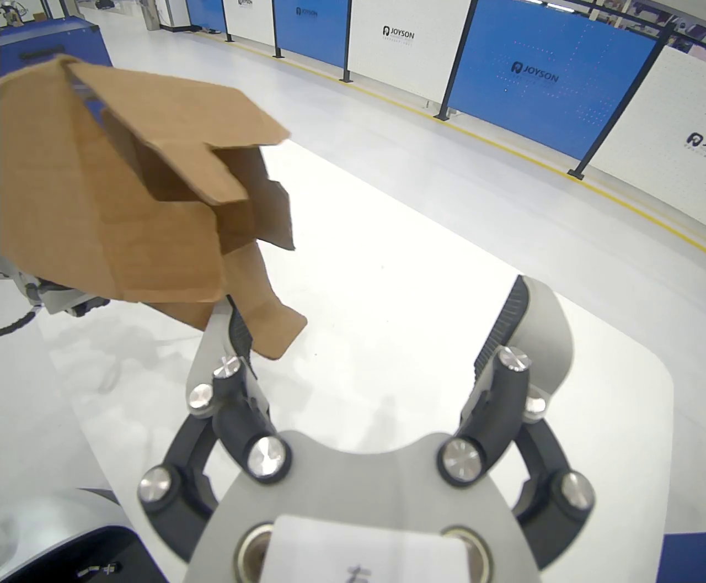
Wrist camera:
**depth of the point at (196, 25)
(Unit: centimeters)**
450.7 cm

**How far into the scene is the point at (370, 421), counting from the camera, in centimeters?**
29.8 cm

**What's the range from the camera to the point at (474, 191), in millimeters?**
2019 mm

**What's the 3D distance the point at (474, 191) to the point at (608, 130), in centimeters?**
131.3 cm

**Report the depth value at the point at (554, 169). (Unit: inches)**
96.8 in

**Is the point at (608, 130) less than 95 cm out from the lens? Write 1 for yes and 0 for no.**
0

